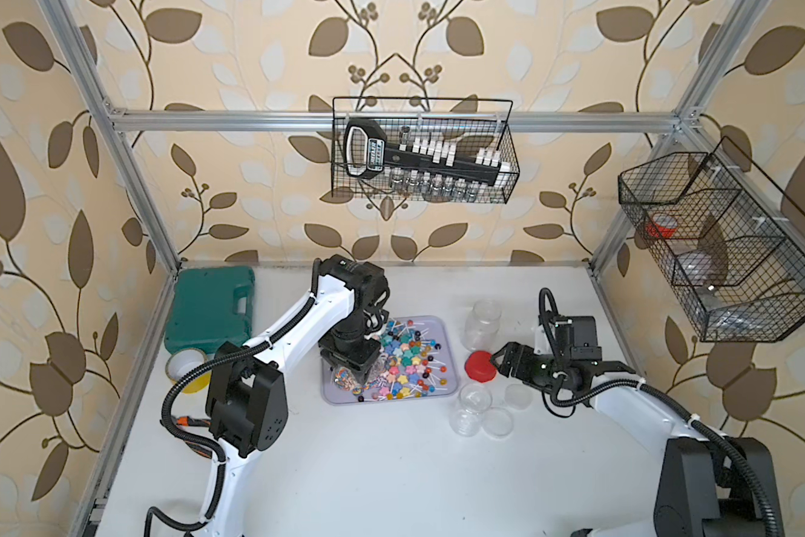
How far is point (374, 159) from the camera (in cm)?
88.2
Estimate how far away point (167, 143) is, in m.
0.996
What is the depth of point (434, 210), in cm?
112.7
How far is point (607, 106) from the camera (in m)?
0.929
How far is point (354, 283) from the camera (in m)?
0.654
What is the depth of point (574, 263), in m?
1.248
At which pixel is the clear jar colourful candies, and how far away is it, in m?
(475, 399), 0.861 m
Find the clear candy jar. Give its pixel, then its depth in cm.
(482, 325), 97.5 cm
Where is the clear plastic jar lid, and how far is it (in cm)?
(497, 421), 95.0 cm
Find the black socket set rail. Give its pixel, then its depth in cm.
(367, 148), 86.7 cm
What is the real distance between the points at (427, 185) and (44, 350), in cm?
77.2
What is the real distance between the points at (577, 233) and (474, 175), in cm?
49.4
